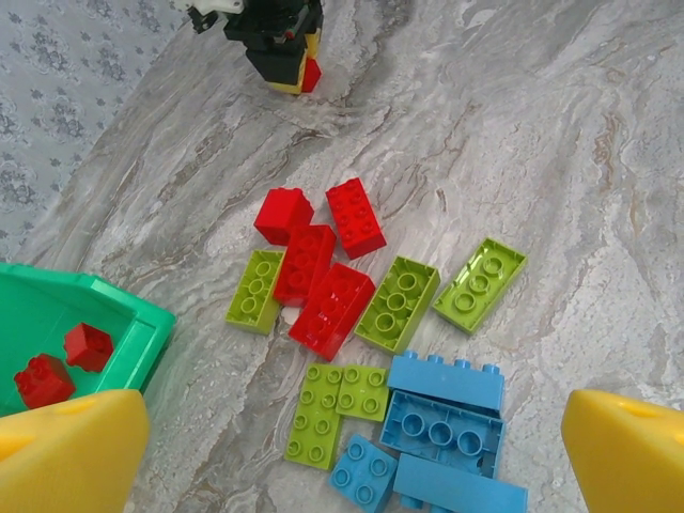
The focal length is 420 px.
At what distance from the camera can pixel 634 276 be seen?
259mm

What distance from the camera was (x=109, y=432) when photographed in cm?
8.1

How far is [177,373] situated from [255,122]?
0.940ft

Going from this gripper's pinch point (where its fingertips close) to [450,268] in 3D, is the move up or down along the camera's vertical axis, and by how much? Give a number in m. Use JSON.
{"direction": "up", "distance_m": 0.027}

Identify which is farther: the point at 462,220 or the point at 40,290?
the point at 40,290

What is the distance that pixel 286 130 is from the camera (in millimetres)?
451

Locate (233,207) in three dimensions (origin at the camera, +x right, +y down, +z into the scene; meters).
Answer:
(-0.113, -0.049, 0.417)

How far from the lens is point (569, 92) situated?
0.35 m

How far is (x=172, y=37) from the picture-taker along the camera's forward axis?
68.8cm

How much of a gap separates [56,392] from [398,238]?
315 mm

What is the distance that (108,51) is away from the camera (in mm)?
615

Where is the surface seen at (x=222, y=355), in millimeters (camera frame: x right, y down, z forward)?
(-99, 78, 333)

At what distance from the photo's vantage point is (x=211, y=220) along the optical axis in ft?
1.37

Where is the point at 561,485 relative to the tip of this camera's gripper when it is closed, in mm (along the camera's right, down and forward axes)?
(112, 86, 126)

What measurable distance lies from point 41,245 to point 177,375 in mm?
306

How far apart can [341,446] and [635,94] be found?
344mm

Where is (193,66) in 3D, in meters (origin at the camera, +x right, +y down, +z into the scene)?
(-0.222, -0.276, 0.602)

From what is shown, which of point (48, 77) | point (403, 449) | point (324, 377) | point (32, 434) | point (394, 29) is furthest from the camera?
point (48, 77)

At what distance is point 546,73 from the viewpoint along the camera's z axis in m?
0.37

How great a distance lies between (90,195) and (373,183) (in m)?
0.38

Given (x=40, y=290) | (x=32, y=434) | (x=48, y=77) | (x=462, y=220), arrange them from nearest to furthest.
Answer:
1. (x=32, y=434)
2. (x=462, y=220)
3. (x=40, y=290)
4. (x=48, y=77)

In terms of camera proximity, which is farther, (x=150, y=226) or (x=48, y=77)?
(x=48, y=77)

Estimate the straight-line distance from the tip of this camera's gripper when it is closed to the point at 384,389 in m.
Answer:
0.17

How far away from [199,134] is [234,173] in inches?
4.17

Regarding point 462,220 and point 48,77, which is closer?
point 462,220

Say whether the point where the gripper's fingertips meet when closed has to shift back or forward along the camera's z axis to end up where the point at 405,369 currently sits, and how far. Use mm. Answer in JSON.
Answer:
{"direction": "forward", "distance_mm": 153}

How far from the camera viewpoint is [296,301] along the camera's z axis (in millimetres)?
317
